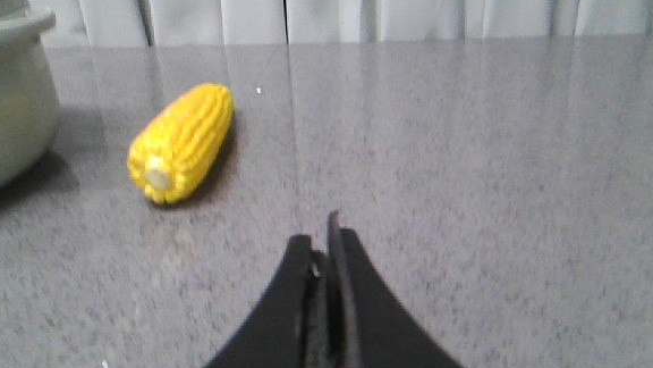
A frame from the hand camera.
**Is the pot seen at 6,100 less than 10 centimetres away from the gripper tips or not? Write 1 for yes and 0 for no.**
0

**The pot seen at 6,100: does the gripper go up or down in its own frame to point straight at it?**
Move the gripper down.

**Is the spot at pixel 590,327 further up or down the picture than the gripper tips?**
The spot at pixel 590,327 is further down in the picture.

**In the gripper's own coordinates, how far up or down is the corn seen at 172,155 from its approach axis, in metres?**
It's 0.077 metres down.

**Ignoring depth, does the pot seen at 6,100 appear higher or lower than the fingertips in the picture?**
The pot seen at 6,100 is higher in the picture.

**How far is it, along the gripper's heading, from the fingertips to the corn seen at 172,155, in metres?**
It's 0.236 metres.

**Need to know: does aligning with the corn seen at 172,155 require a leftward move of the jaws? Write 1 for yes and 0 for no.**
1

